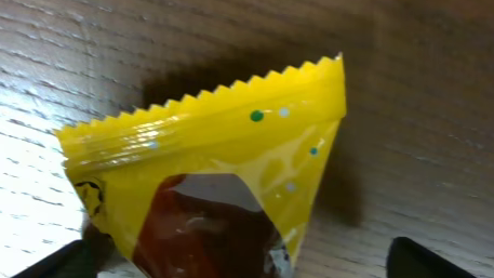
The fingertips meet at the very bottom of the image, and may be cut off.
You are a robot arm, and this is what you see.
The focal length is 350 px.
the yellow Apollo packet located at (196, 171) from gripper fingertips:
1.7 in
